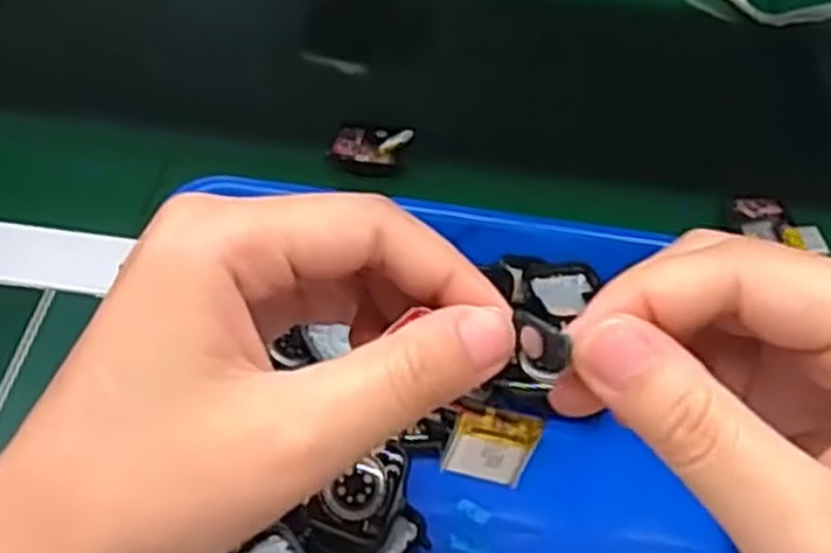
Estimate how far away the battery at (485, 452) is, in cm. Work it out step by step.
Edge pixels: (451, 433), (533, 453)
Physical span ≈ 2.0 cm
Span in the image = √((533 − 451)² + (453 − 433)²) = 84 px
Focal length ≈ 880 px
Distance = focal length × physical span / span in the image = 880 × 2.0 / 84 = 21.0 cm
